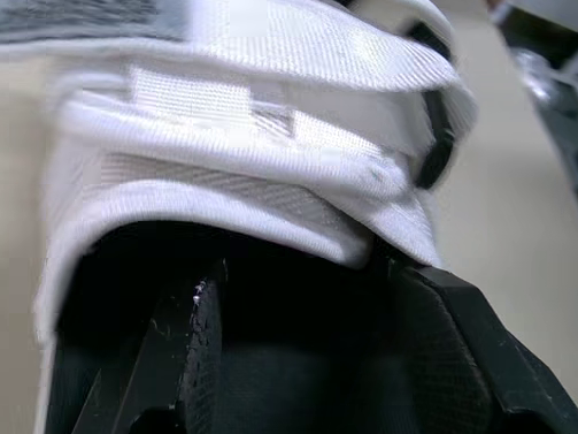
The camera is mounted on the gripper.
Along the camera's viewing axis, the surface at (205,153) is 6.4 centimetres out.
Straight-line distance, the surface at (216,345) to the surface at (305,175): 3.1 centimetres.
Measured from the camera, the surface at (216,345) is 7.2 centimetres away.
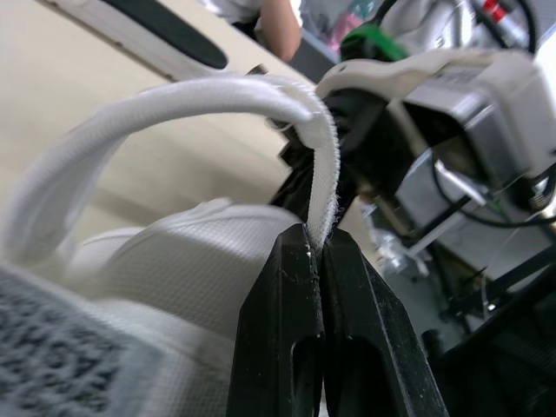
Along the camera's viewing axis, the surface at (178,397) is 6.7 centimetres out.
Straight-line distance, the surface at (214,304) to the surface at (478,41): 20.8 centimetres.
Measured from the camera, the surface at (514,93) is 10.3 centimetres away.
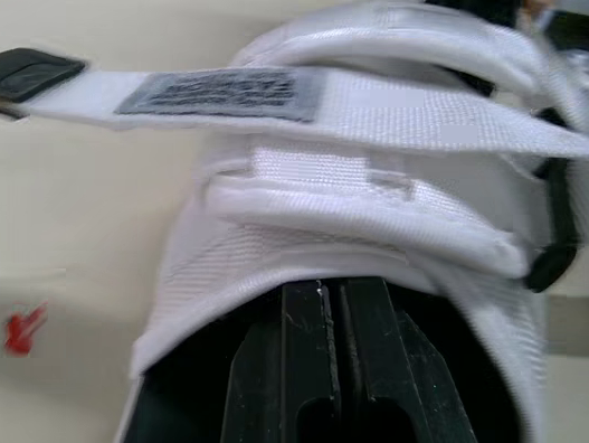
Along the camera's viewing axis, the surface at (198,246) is 9.0 centimetres out.
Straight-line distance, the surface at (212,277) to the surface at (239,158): 2.3 centimetres.
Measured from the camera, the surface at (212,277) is 8.3 centimetres away.
